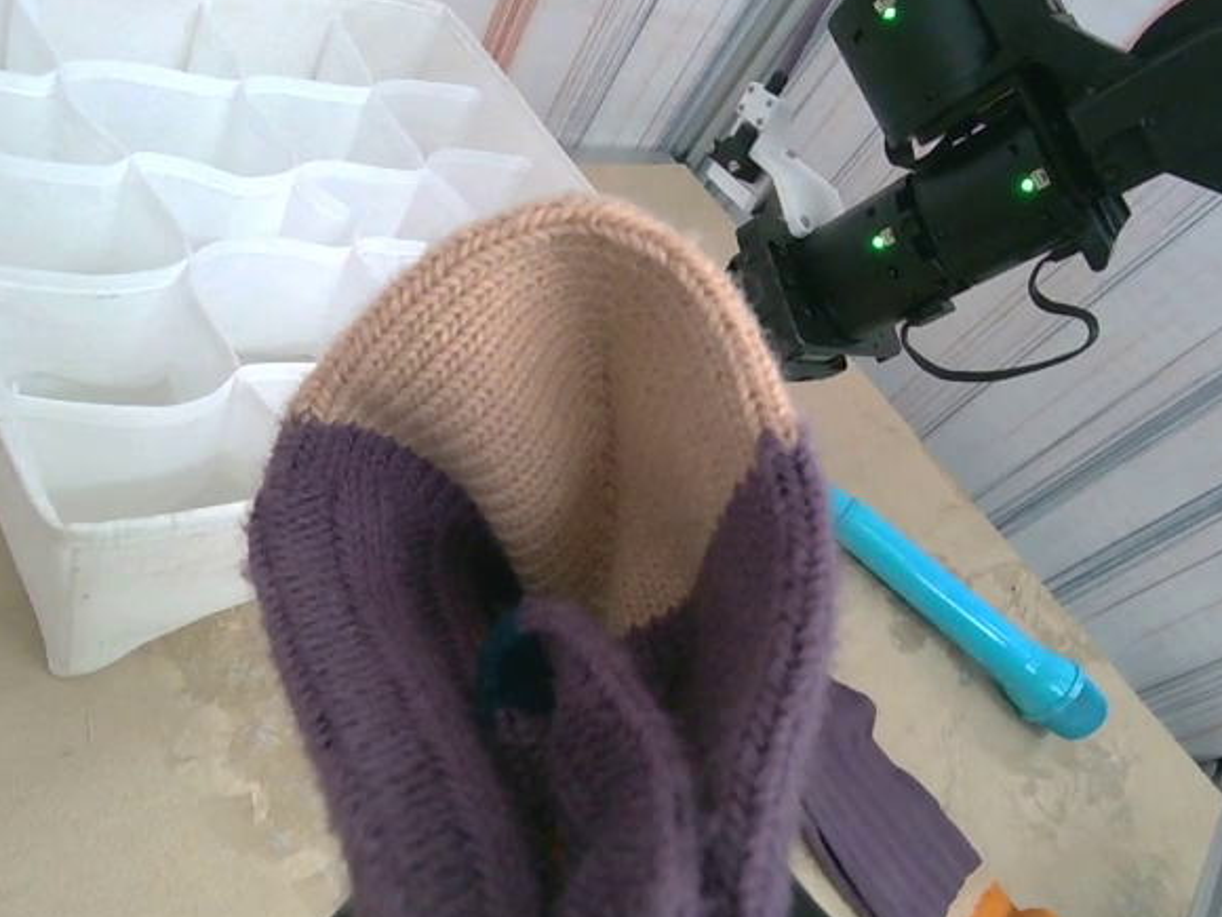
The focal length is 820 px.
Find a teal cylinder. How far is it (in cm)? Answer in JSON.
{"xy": [959, 610], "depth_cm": 54.4}
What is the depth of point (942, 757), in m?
0.498
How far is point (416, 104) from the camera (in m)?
0.457
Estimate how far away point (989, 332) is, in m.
0.706
